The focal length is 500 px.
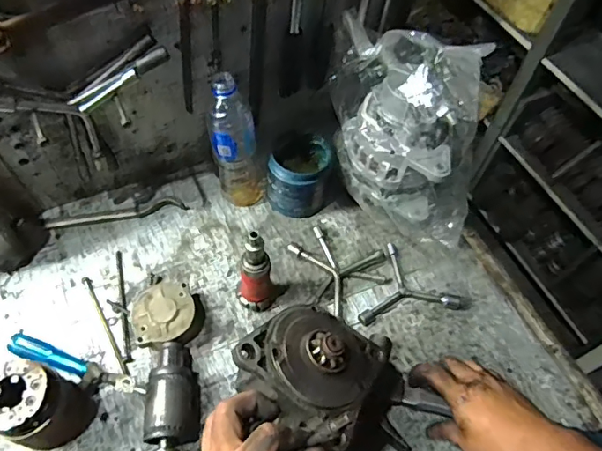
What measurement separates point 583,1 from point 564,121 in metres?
0.335

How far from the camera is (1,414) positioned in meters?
0.485

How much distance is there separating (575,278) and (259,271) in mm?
1298

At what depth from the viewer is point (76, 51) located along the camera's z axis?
1.856ft

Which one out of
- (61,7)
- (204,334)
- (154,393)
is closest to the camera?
(61,7)

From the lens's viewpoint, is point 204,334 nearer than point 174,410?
No

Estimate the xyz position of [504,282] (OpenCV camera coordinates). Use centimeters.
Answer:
(29.3, 8.2, 73.8)

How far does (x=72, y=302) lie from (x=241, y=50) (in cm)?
40.5

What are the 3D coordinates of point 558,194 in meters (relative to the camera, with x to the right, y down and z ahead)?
(0.734, -0.089, 1.469)

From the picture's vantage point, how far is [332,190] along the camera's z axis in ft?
2.632

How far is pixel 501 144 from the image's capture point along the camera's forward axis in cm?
159.3

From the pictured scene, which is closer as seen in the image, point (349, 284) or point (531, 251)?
point (349, 284)

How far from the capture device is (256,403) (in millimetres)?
433

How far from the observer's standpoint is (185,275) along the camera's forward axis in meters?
0.705

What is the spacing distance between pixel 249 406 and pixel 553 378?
43.9 cm

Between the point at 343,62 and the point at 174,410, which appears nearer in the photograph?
the point at 174,410

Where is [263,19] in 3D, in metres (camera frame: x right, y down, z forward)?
(-0.046, -0.253, 0.618)

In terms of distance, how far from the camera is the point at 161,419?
1.819ft

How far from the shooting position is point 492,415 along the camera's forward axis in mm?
527

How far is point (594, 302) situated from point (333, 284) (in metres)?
1.143

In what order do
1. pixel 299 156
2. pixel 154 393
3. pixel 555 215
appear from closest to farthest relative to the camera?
pixel 154 393 < pixel 299 156 < pixel 555 215

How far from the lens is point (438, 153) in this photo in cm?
65.4

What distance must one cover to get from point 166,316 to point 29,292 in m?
0.209
